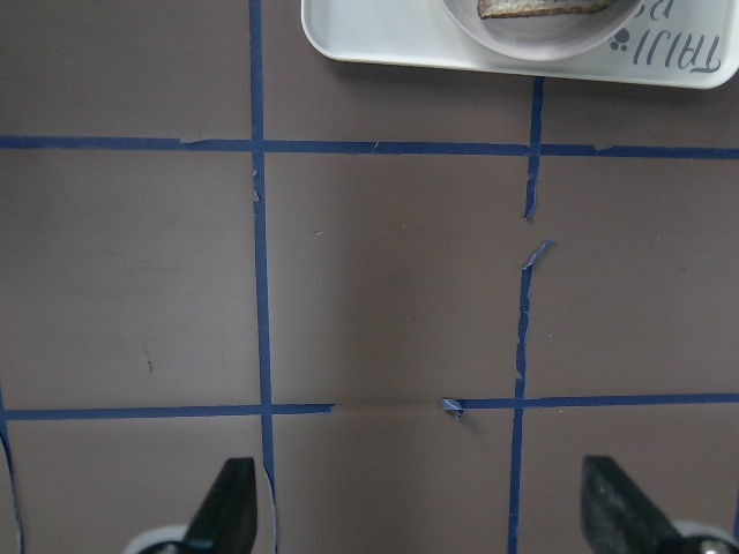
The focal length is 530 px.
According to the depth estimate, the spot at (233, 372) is 0.492 m from the camera.
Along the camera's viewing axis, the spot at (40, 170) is 0.451 m out.
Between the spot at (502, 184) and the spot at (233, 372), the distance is 0.297 m.
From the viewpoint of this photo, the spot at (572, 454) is 0.525 m away.
